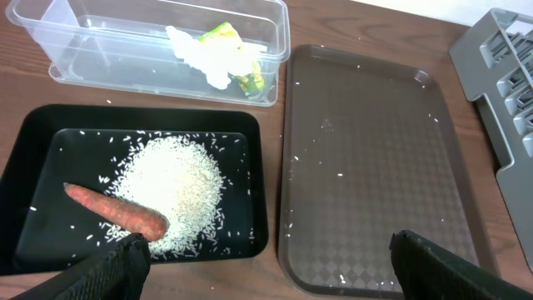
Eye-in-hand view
For alignment with the brown tray at [369, 126], the direction of travel is right.
To center on the black tray at [58, 157], the arm must translate left.
Counting only the direction the gripper points, the brown tray at [369, 126] is ahead of the jaw tips by 13.7 inches.
In camera coordinates, the black tray at [58, 157] has a depth of 13.0 inches.
